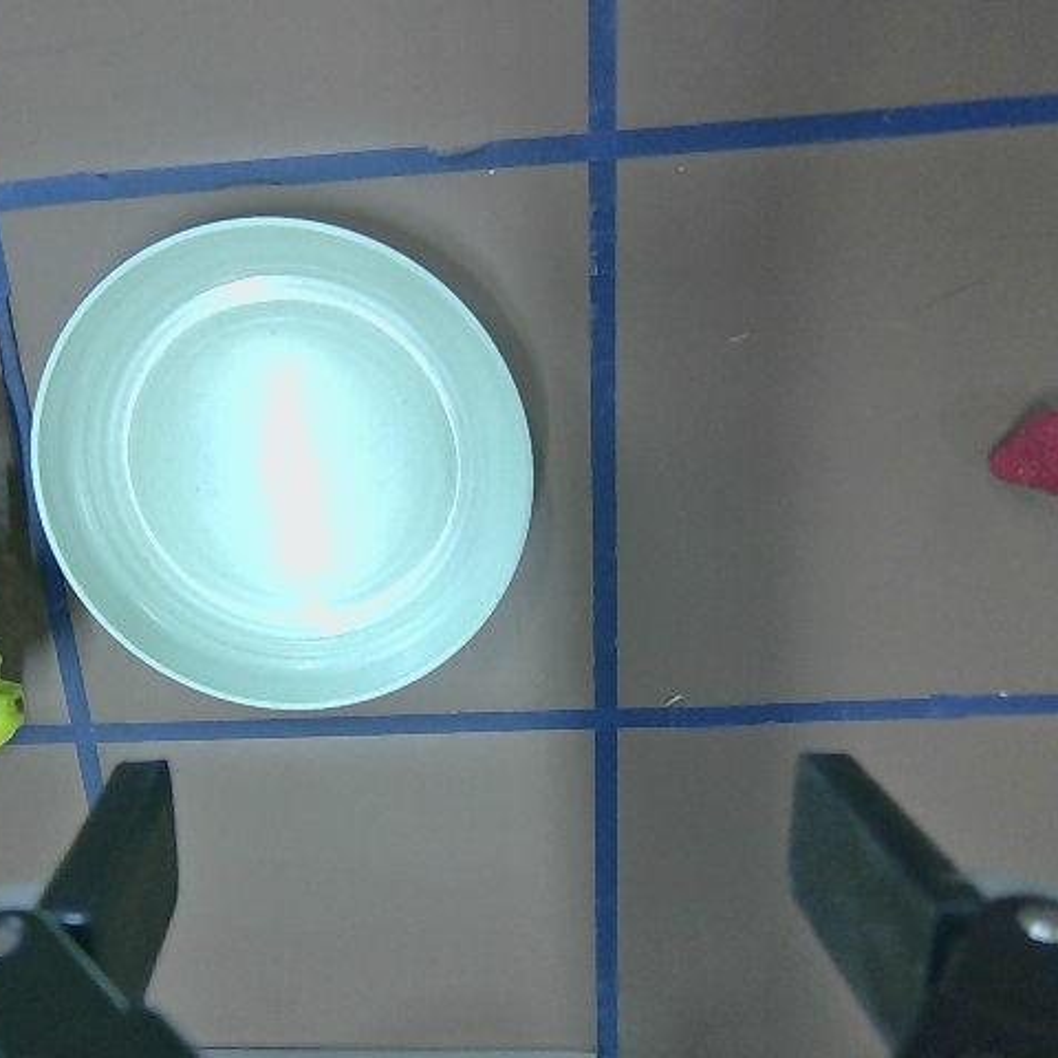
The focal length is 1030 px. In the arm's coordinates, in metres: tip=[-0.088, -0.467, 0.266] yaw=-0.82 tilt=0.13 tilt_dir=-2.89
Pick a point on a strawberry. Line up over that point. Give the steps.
Strawberry: at (1048, 452)
Where the gripper would land: (490, 425)
Offset right in the image ≈ 0.205 m
Offset up in the image ≈ -0.011 m
Image right, in the arm's axes = (cos(yaw), sin(yaw)) = (cos(-0.82), sin(-0.82)) = (0.682, -0.731)
Image up, in the arm's axes = (-sin(yaw), cos(yaw)) = (0.731, 0.682)
Move = offset right · image right + offset up · image up = 0.205 · (0.682, -0.731) + (-0.011) · (0.731, 0.682) = (0.132, -0.157) m
Goal = tip + move = (-0.088, -0.467) + (0.132, -0.157) = (0.044, -0.624) m
Distance to move = √(0.132² + (-0.157)²) = 0.205 m
Lined up to begin with (within 0.02 m)? 0.205 ≥ 0.02, so no
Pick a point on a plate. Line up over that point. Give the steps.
Plate: at (285, 446)
Where the gripper would land: (490, 425)
Offset right in the image ≈ -0.082 m
Offset up in the image ≈ -0.011 m
Image right, in the arm's axes = (cos(yaw), sin(yaw)) = (cos(-0.82), sin(-0.82)) = (0.682, -0.731)
Image up, in the arm's axes = (-sin(yaw), cos(yaw)) = (0.731, 0.682)
Move = offset right · image right + offset up · image up = -0.082 · (0.682, -0.731) + (-0.011) · (0.731, 0.682) = (-0.064, 0.052) m
Goal = tip + move = (-0.088, -0.467) + (-0.064, 0.052) = (-0.152, -0.415) m
Distance to move = √((-0.064)² + 0.052²) = 0.082 m
Lined up to begin with (within 0.02 m)? 0.082 ≥ 0.02, so no
